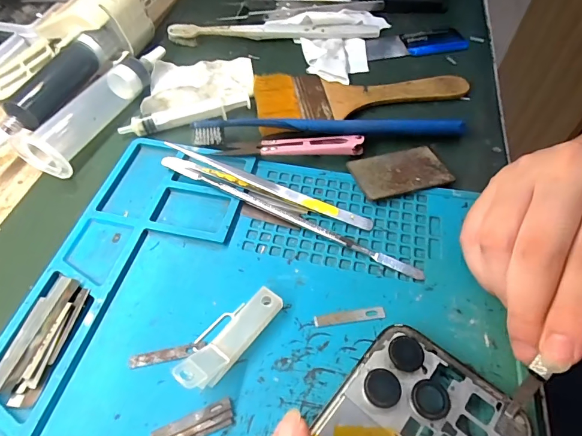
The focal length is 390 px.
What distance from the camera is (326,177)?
0.823ft

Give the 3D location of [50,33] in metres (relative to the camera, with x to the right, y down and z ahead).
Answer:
(-0.187, -0.144, 0.303)

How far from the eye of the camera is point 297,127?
0.265 m

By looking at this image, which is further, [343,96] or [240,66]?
[240,66]

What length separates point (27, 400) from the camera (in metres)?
0.175

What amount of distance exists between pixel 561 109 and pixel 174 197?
88.5 centimetres

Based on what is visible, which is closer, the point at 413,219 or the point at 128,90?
the point at 413,219

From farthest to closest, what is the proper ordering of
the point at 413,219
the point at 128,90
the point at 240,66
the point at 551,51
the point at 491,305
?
the point at 551,51 > the point at 240,66 > the point at 128,90 > the point at 413,219 > the point at 491,305

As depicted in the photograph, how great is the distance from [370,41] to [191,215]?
8.99 inches

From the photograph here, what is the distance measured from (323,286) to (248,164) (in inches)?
3.90

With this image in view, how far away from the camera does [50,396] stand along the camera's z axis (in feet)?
0.569

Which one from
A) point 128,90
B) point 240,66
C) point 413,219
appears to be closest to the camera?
point 413,219

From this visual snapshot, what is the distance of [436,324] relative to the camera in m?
0.194

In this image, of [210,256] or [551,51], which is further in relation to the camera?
[551,51]

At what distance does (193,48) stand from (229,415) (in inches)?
11.80

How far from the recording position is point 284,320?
197 mm

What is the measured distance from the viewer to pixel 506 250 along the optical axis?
17.6cm

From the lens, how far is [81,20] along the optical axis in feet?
0.931

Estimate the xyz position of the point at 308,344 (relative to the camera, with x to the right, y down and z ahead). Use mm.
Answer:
(9, 62, 189)

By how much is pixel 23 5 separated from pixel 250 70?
0.784ft

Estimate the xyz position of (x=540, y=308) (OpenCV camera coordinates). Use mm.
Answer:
(104, 38, 163)

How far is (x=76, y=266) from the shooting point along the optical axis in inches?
8.34

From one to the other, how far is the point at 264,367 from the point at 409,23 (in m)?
0.335
